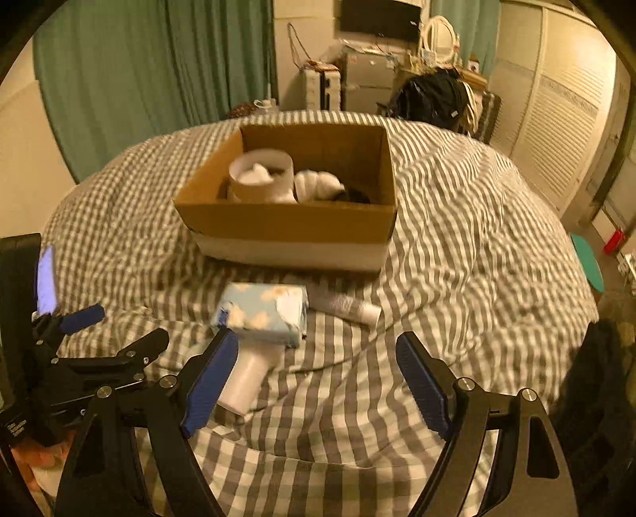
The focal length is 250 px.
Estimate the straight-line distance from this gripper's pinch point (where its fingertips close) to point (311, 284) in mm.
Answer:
129

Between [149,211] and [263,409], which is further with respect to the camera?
[149,211]

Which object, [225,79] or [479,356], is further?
[225,79]

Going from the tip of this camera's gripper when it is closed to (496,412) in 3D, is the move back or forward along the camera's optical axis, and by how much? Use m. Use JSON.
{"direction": "back", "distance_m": 0.074}

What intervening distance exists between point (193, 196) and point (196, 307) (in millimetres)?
120

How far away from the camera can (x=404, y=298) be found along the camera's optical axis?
0.796 feet

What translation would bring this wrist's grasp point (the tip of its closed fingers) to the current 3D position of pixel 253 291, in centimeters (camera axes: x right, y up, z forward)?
(-5.2, 1.6, 6.0)

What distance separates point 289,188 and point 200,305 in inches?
6.78

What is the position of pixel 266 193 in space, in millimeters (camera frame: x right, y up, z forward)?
(-57, 81, 260)

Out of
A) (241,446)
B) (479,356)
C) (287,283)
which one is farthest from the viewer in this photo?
(287,283)

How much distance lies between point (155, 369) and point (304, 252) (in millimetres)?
193

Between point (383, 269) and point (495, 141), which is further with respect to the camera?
point (495, 141)

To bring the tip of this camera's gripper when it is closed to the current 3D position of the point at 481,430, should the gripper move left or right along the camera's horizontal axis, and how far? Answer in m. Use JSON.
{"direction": "right", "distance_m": 0.046}

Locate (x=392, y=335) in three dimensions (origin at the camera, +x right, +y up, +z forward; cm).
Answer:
(6.7, -6.3, 20.9)

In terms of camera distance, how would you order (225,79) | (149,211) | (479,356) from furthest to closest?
(225,79)
(149,211)
(479,356)

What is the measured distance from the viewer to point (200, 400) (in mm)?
69

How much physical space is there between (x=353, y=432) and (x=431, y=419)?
0.299 feet

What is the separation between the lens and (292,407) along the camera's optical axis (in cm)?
16.8

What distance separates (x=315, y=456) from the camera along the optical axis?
0.422 feet

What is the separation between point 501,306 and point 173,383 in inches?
13.29

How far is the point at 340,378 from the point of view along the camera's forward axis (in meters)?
0.191

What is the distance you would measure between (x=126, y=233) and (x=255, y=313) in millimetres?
327

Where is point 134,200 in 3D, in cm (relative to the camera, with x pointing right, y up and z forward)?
(-35.4, 12.7, 36.2)

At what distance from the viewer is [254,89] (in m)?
1.674

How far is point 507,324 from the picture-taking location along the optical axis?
22.9cm

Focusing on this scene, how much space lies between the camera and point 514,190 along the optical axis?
367mm

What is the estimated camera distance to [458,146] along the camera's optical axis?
0.460 metres
